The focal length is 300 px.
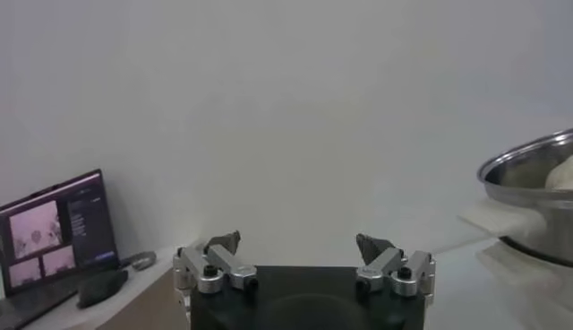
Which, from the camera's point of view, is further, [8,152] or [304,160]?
[8,152]

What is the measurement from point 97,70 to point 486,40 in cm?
91.5

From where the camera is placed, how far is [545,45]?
0.585 meters

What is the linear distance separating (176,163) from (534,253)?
2.289 ft

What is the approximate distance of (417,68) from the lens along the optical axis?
0.628 metres

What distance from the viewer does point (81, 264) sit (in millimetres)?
751

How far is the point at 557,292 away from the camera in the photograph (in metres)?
0.279

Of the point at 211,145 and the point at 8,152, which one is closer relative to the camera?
the point at 211,145

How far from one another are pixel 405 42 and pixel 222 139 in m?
0.463

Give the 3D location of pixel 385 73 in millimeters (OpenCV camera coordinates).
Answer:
(215, -210, 640)

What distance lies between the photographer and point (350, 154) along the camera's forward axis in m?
0.668

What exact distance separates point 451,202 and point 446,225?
0.172 feet

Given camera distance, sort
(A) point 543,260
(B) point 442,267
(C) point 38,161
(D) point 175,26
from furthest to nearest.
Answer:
(C) point 38,161 > (D) point 175,26 > (B) point 442,267 > (A) point 543,260

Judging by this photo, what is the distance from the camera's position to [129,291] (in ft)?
1.663

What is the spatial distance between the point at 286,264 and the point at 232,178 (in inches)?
9.58

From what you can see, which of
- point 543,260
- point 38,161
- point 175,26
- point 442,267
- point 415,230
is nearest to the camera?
point 543,260

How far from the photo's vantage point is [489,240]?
61.0 centimetres

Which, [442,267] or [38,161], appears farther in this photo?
[38,161]

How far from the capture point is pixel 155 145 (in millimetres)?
749

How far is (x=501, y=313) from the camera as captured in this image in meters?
0.402

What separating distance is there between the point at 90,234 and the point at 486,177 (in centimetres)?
86.5

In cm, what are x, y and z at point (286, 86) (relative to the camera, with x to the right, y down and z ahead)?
(0.1, -19.1, 67.9)

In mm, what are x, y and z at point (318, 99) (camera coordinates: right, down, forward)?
(72, -158, 670)
